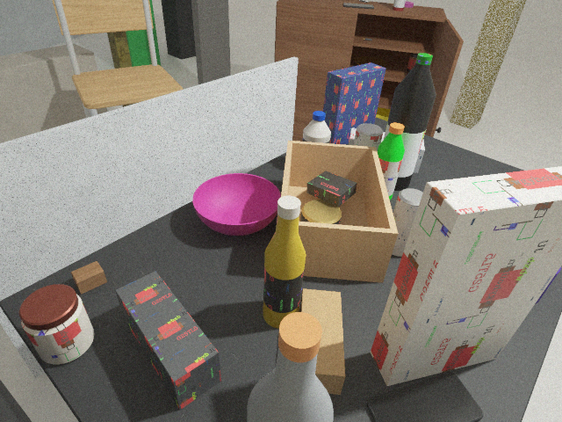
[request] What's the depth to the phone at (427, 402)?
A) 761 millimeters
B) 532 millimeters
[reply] B)
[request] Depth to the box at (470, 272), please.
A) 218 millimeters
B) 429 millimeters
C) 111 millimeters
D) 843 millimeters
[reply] B)
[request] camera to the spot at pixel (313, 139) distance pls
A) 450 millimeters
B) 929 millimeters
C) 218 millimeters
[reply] B)
